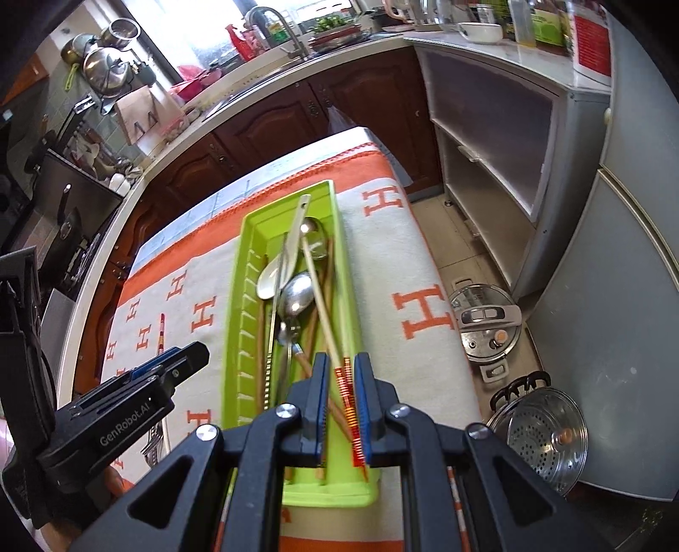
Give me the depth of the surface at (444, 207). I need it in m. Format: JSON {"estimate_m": 1.037}
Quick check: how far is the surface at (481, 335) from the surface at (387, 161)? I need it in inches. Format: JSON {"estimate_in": 21.3}
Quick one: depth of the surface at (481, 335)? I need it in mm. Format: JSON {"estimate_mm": 643}
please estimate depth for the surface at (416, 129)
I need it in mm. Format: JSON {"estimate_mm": 813}
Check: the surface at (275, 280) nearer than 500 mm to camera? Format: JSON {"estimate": true}
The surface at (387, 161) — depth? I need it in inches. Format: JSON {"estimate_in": 13.5}
